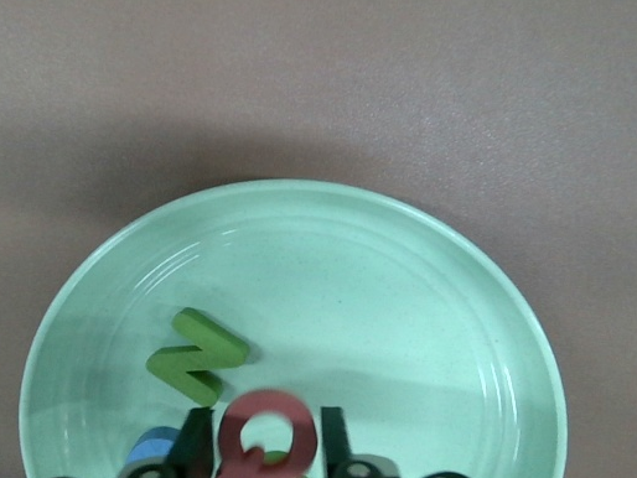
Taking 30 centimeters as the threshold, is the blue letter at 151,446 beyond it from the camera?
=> No.
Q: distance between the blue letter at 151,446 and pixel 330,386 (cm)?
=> 7.5 centimeters.
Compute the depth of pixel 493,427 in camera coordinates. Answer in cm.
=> 18.3 centimeters.
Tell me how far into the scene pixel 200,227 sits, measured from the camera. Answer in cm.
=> 16.8 centimeters.
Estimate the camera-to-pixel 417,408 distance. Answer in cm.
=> 18.7 centimeters.
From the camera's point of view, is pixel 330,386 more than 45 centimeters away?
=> No.
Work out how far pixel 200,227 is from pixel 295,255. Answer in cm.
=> 3.6 centimeters.
